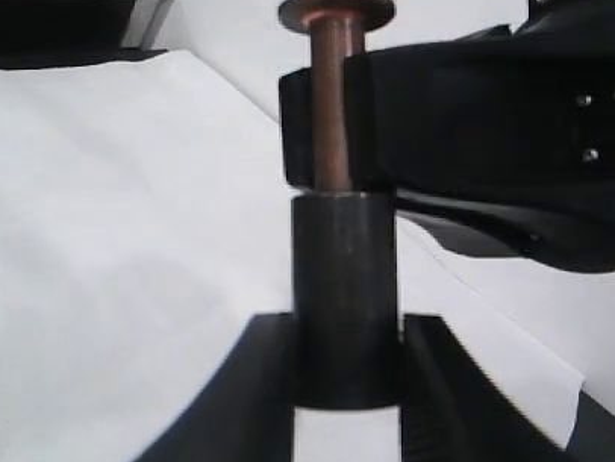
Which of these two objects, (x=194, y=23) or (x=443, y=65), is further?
(x=194, y=23)

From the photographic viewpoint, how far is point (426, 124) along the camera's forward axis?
0.129 meters

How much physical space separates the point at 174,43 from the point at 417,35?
32.0 centimetres

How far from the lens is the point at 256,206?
729 mm

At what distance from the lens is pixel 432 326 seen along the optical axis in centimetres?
10.8

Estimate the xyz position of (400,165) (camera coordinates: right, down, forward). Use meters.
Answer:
(0.016, -0.011, 0.127)

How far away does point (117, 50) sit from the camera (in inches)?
33.08

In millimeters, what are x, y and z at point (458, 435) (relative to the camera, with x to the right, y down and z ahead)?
(16, 22, 82)

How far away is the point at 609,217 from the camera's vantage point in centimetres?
13.8

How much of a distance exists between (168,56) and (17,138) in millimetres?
293

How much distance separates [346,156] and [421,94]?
0.017m

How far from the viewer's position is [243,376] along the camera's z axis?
3.76 inches

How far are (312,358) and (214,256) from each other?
0.524 metres

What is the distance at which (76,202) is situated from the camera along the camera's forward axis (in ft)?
1.967

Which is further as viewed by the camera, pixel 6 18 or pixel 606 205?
pixel 6 18

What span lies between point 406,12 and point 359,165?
2.217ft

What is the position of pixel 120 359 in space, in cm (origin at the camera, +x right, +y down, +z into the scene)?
(-12.1, 8.3, 50.4)

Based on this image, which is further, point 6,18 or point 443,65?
point 6,18

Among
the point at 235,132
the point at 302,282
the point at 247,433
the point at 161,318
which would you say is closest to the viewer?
the point at 247,433

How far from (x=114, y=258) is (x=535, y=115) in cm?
47.6

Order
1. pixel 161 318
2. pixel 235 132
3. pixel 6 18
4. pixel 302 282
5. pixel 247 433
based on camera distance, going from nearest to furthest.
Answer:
pixel 247 433 < pixel 302 282 < pixel 161 318 < pixel 6 18 < pixel 235 132

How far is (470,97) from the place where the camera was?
13.2 centimetres

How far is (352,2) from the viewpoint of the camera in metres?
0.127
